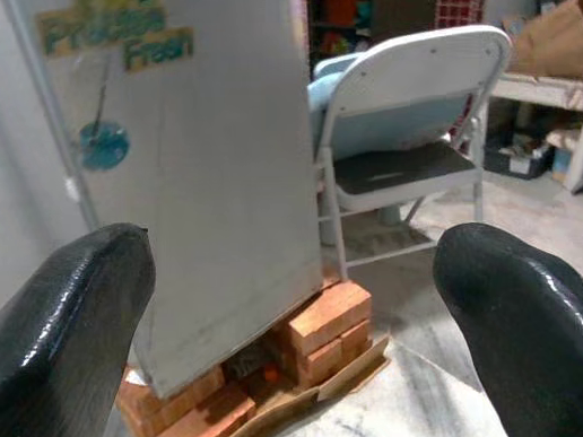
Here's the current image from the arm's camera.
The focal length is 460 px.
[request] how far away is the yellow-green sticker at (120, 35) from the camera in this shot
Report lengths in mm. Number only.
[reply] 592
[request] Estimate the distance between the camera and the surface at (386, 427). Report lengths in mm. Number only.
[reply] 993
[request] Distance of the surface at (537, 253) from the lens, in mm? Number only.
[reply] 81
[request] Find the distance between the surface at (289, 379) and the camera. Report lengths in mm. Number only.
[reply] 1096
